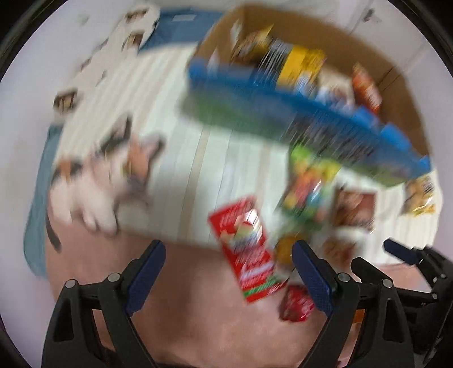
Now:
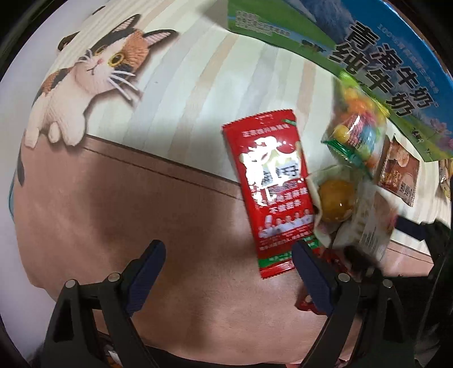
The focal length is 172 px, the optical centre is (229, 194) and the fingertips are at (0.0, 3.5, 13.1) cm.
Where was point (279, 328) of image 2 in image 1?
[268, 336]
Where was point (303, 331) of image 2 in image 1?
[288, 337]
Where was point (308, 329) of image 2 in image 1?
[292, 335]
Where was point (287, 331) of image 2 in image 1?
[275, 338]
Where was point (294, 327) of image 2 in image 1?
[279, 334]
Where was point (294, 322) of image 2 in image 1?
[279, 331]
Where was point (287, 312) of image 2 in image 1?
[271, 324]
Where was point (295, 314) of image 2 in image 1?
[277, 325]
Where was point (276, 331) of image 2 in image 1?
[266, 339]
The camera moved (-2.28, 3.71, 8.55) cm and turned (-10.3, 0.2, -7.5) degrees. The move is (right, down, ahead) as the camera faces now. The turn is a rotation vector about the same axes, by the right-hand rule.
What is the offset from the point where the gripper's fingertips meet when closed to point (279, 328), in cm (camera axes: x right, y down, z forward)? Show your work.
Same point in image 1: (268, 336)
Lens distortion: too large to triangulate
Depth by eye ≈ 13.6 cm
Right of the camera ≈ 5.4 cm
Down from the camera ≈ 14.3 cm
From the fingertips = (right, down, depth) − fingertips = (5.4, 14.3, 13.6) − (0.0, 3.5, 13.1) = (5.4, 10.8, 0.5) cm
If I closed now, would that point be between the fingertips? no
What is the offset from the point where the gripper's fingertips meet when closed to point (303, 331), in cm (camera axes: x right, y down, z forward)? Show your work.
Same point in image 1: (288, 337)
Lens distortion: too large to triangulate
Depth by eye ≈ 13.8 cm
Right of the camera ≈ 8.5 cm
Down from the camera ≈ 15.9 cm
From the fingertips = (right, down, depth) − fingertips = (8.5, 15.9, 13.8) − (0.0, 3.5, 13.1) = (8.5, 12.4, 0.7) cm
If I closed now, would that point be between the fingertips? no
